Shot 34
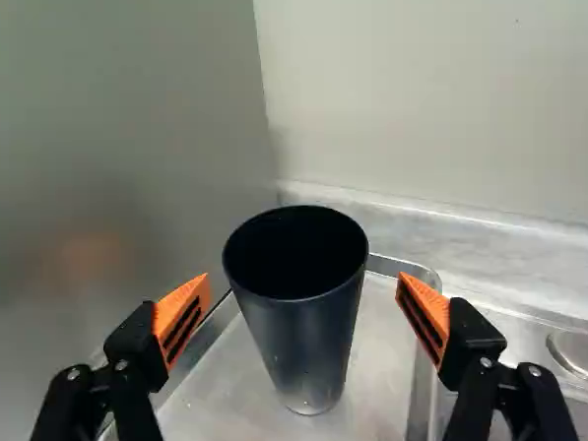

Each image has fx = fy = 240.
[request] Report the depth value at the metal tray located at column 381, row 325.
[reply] The z-distance from the camera to the metal tray located at column 381, row 325 is 26.8 cm.
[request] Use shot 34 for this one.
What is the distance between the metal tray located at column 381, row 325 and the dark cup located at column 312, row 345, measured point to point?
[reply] Straight-line distance, the metal tray located at column 381, row 325 to the dark cup located at column 312, row 345: 17.2 cm.
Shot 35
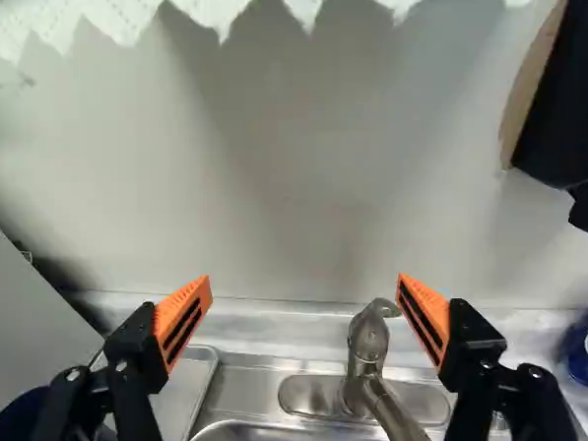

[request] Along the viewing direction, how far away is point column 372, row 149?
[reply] In this image, the depth of point column 372, row 149 is roughly 25.5 cm.
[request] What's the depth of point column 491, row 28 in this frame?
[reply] In this image, the depth of point column 491, row 28 is roughly 18.6 cm.
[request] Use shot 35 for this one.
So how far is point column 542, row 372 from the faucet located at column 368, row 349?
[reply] The distance of point column 542, row 372 from the faucet located at column 368, row 349 is about 18.8 cm.
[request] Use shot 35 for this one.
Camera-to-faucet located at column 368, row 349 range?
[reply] The z-distance from the camera to the faucet located at column 368, row 349 is 26.0 cm.
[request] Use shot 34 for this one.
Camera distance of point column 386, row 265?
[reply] Relative to the camera, point column 386, row 265 sits at a depth of 33.1 cm.
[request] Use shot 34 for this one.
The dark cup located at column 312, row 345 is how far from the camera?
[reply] Relative to the camera, the dark cup located at column 312, row 345 sits at a depth of 13.2 cm.
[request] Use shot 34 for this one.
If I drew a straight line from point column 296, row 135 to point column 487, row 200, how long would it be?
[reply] Going straight from point column 296, row 135 to point column 487, row 200 covers 27.3 cm.
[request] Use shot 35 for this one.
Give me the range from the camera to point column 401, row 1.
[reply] From the lens, point column 401, row 1 is about 18.7 cm away.
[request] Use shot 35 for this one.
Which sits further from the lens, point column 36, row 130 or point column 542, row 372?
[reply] Of point column 542, row 372 and point column 36, row 130, the one farther from the camera is point column 36, row 130.
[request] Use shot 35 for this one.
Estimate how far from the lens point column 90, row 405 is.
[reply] The distance from the camera to point column 90, row 405 comes out to 10.3 cm.
